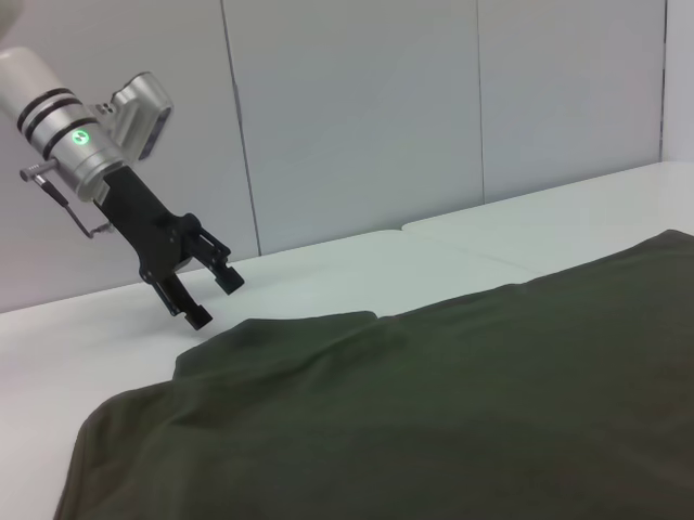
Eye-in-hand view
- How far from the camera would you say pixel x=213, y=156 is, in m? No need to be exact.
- 0.85 metres
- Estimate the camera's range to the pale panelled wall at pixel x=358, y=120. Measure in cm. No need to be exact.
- 93 centimetres
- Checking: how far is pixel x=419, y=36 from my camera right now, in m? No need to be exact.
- 0.94 metres
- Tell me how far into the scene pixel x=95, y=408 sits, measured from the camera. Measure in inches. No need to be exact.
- 20 inches
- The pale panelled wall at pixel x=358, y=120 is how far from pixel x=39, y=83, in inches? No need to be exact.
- 18 inches
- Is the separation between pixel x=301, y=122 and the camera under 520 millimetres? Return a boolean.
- False
